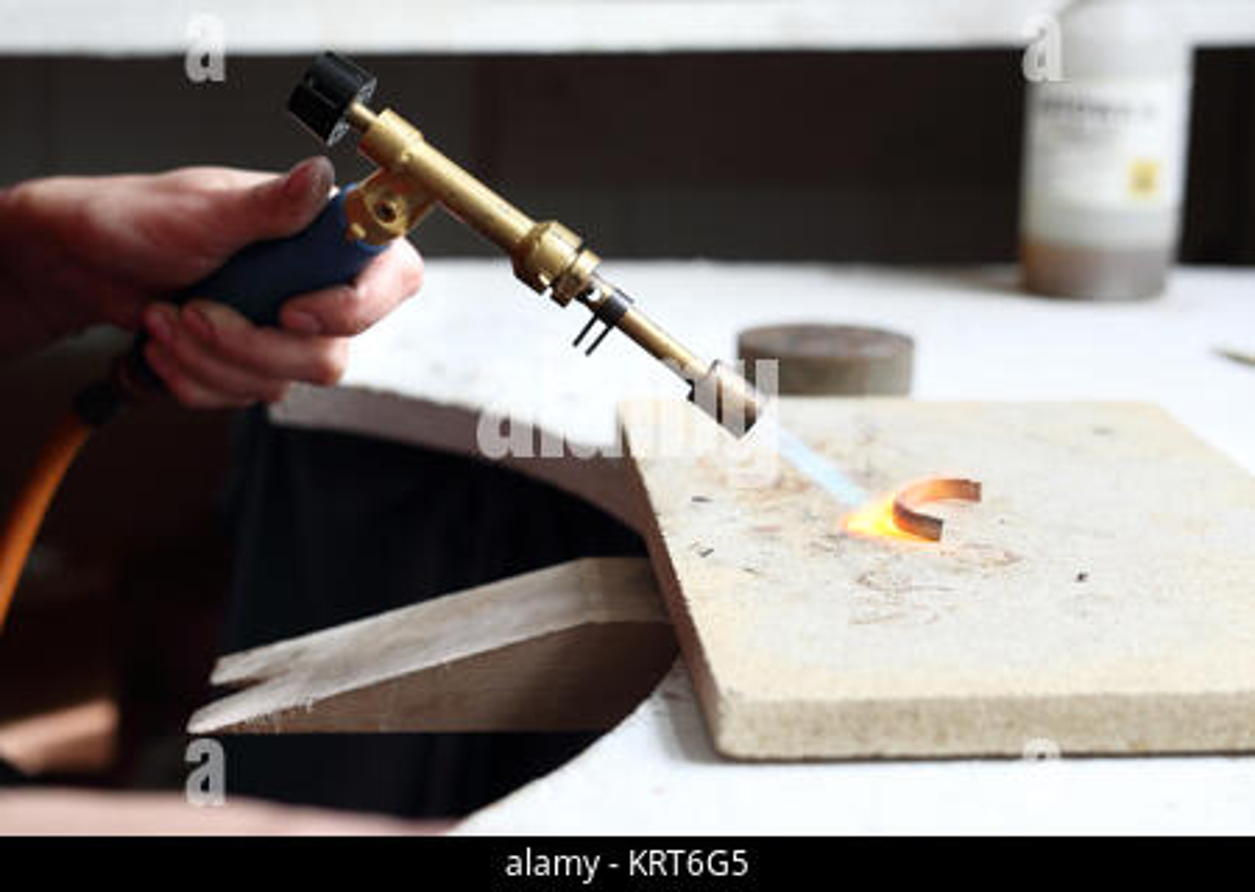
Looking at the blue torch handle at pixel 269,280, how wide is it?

3.0 centimeters

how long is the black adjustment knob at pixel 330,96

3.0 centimeters

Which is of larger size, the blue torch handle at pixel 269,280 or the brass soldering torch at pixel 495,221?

the brass soldering torch

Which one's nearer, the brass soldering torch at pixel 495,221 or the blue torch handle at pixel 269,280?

the brass soldering torch

